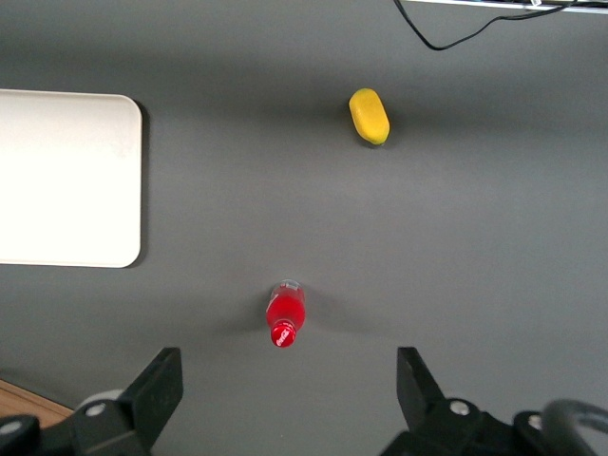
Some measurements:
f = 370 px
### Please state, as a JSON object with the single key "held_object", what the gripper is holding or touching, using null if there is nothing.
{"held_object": null}

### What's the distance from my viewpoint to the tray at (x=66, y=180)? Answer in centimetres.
Around 56.8 cm.

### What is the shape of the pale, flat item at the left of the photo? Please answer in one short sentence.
Its visible part is rectangular with rounded corners.

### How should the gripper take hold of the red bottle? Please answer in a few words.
Gently, around its body.

